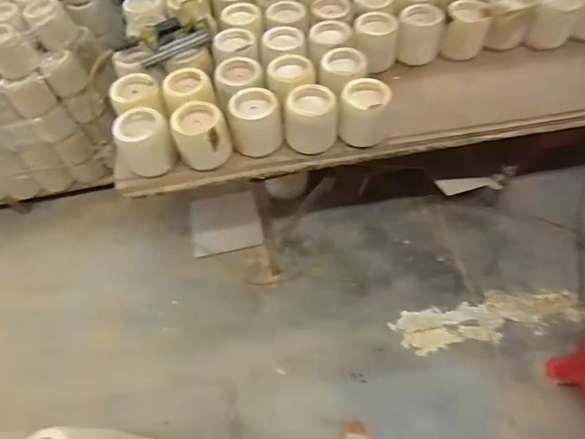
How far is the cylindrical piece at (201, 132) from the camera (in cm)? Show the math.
Edges: (190, 101), (213, 169)
True size ≈ 17.7 cm
Apparent size = √((213 - 190)² + (169 - 101)²) = 72 px
Focal length ≈ 390 px
Depth = focal length × true size / apparent size = 390 × 17.7 / 72 = 95.9 cm
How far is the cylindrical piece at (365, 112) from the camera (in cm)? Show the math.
Edges: (365, 77), (365, 148)
True size ≈ 18.3 cm
Apparent size = 148 - 77 = 71 px
Depth = focal length × true size / apparent size = 390 × 18.3 / 71 = 100.5 cm
